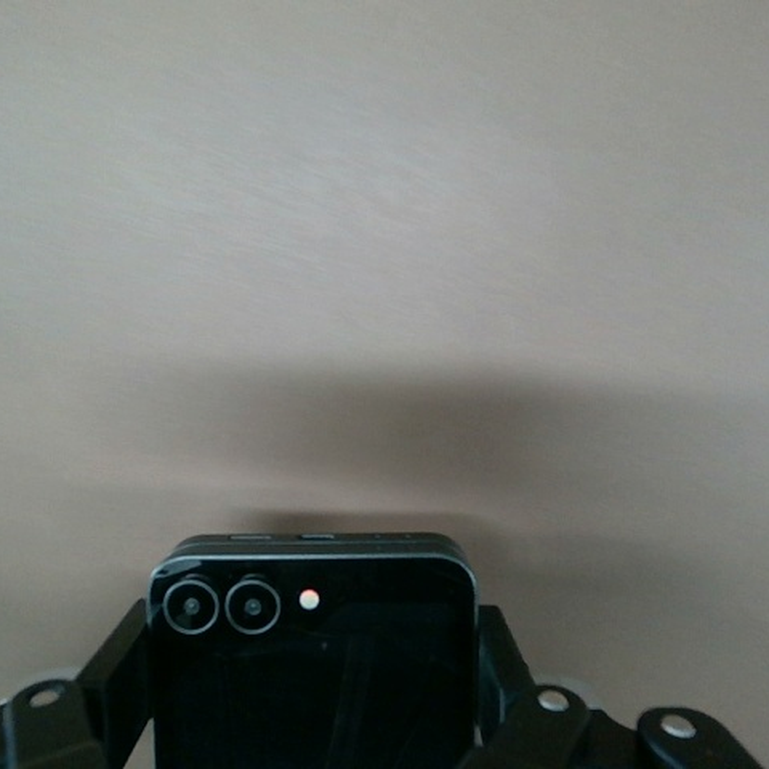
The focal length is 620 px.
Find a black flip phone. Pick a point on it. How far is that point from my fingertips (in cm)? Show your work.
Where the fingertips would meet: pixel (318, 626), depth ≈ 16.4 cm
Black flip phone: pixel (308, 649), depth ≈ 13.1 cm
Ahead = object depth − fingertip depth = 13.1 − 16.4 = -3.3 cm
Right of the fingertips ≈ 0.0 cm
Down from the fingertips ≈ -0.7 cm
Distance = √(ahead² + right² + down²) = √((-3.3)² + 0.0² + (-0.7)²) = 3.4 cm
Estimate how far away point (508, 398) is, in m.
0.186
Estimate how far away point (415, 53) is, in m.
0.174
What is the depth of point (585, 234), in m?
0.178
